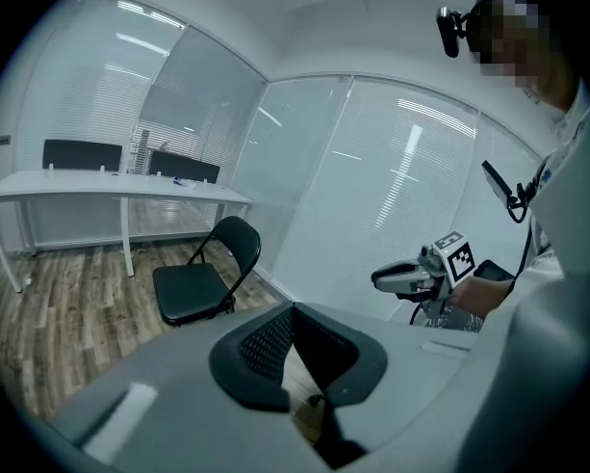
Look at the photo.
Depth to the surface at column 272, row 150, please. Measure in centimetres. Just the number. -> 141.4
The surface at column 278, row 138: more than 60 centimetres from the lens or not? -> Yes.
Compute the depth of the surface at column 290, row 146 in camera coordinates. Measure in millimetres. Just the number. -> 1308
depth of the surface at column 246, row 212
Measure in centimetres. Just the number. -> 168.9
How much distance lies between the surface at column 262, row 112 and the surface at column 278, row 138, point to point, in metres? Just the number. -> 0.556
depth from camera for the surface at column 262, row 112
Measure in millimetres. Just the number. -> 1444
